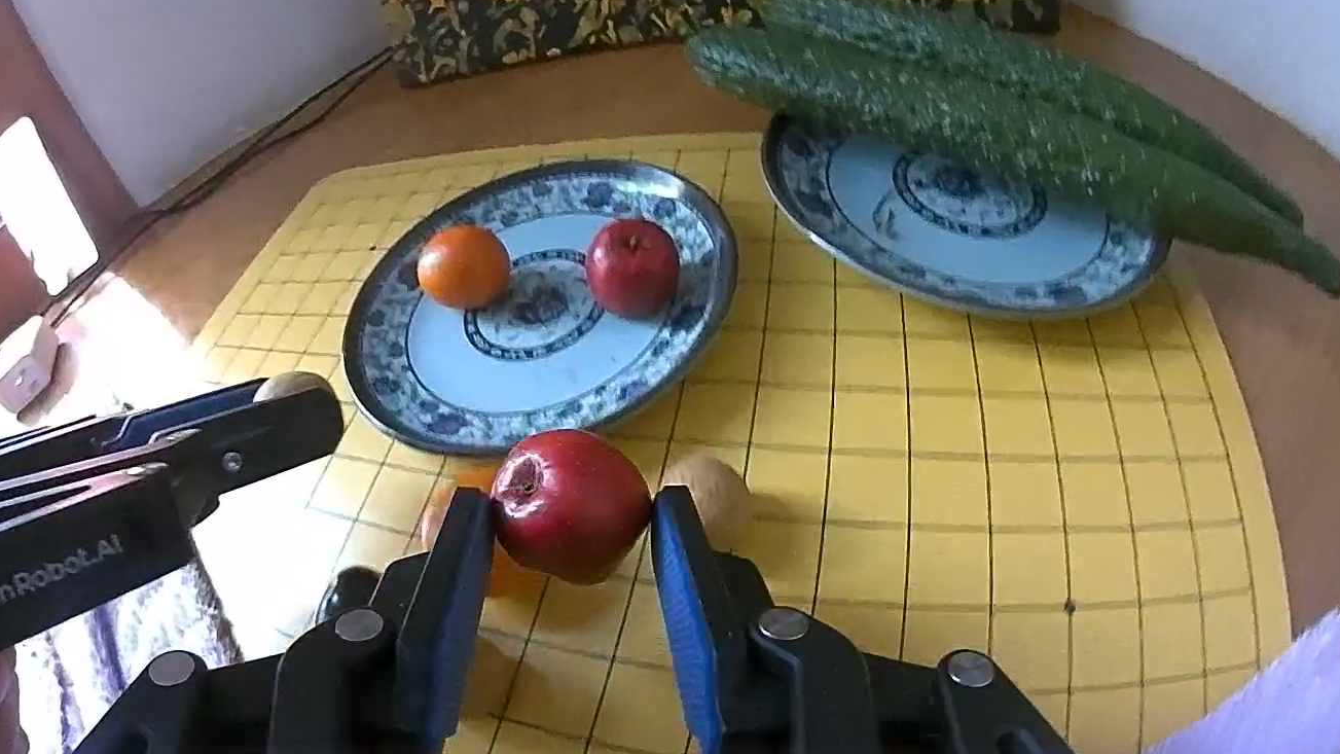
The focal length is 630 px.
width across the red apple near (x=571, y=503):
0.03 m
the red apple near (x=571, y=503) compared to the fruit plate near (x=450, y=382), nearer:
the red apple
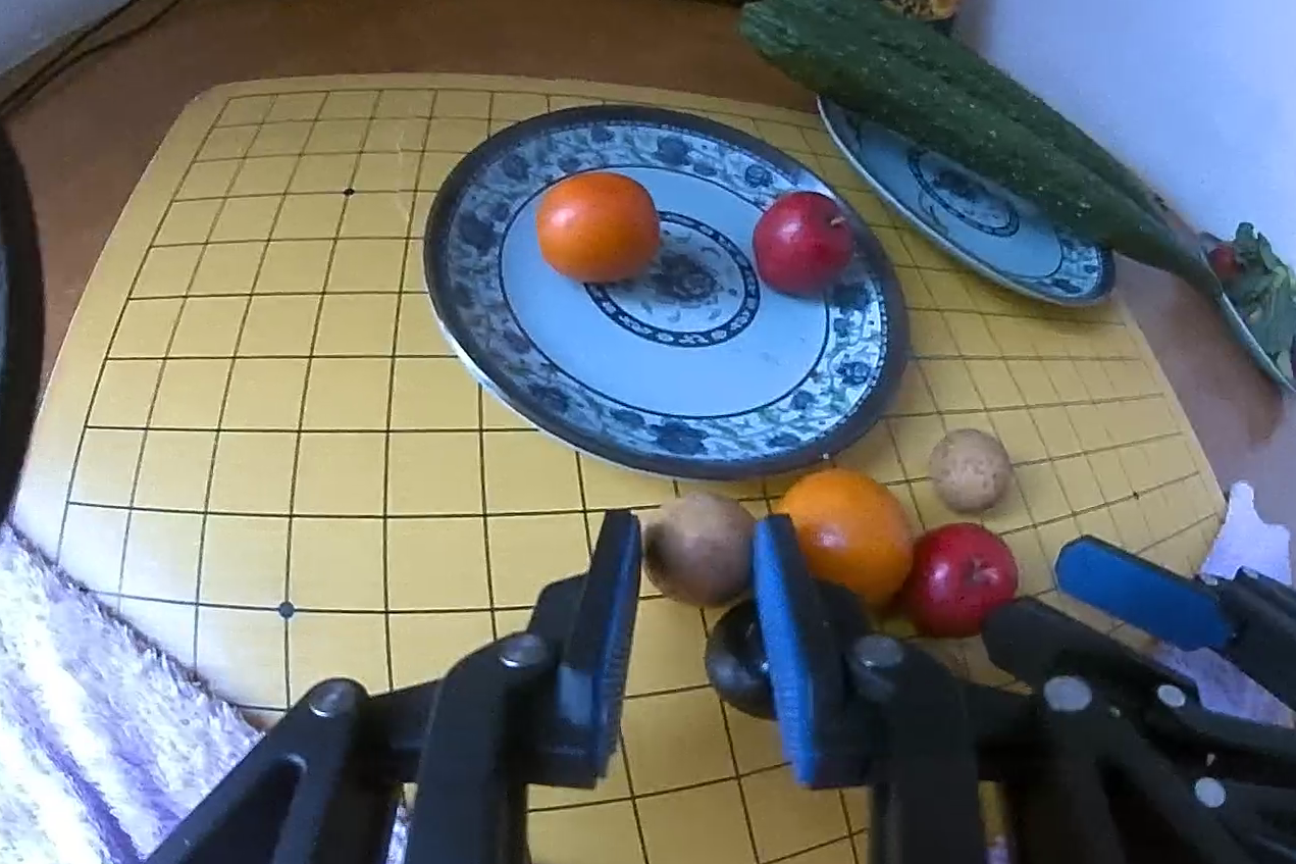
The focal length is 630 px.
width across the red fruit near (x=805, y=237):
0.03 m
